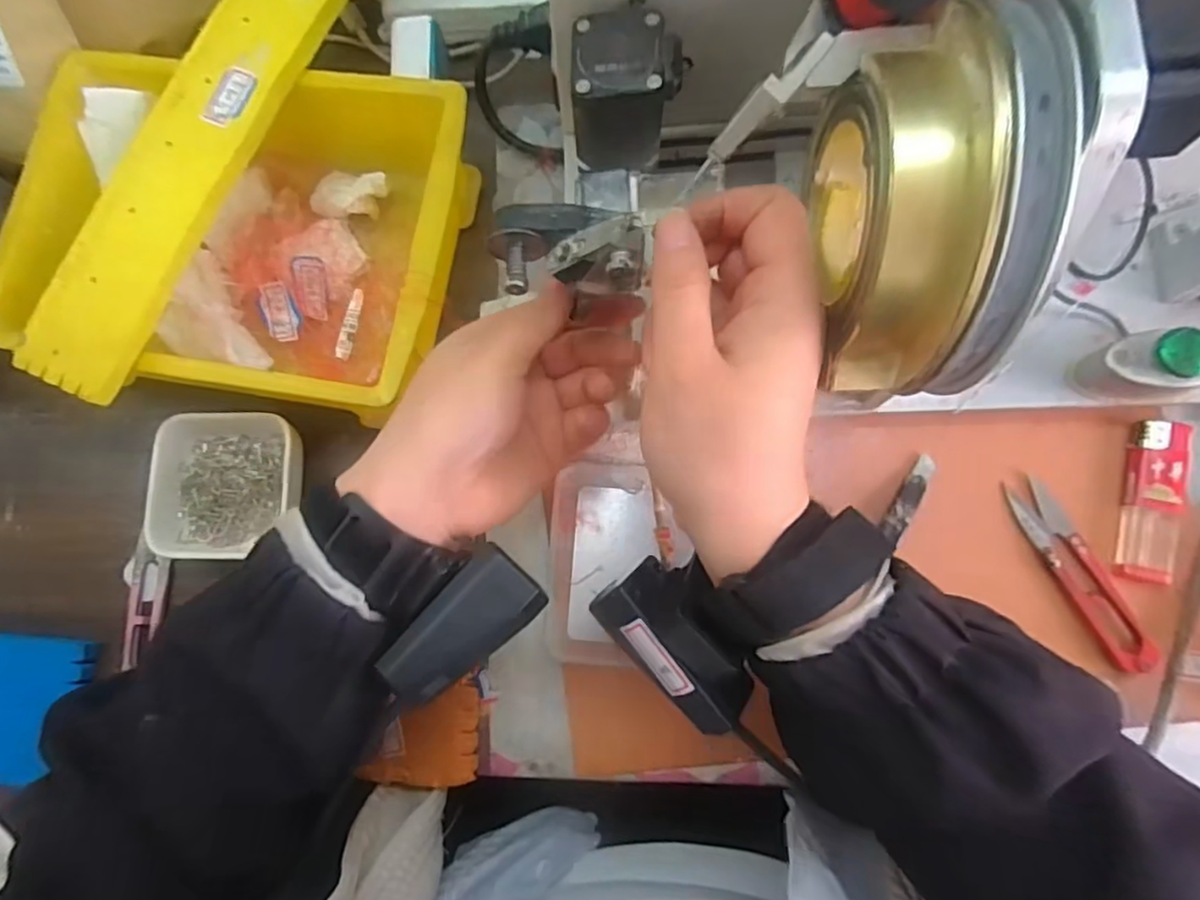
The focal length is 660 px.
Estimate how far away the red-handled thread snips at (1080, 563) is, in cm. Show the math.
Edge pixels: (1014, 486), (1145, 673)
True size: about 11.4 cm
Size in the image = sqrt((1145 - 1014)^2 + (673 - 486)^2) = 228 px
Distance from the camera = focal length * true size / size in the image = 660 * 11.4 / 228 = 33.0 cm
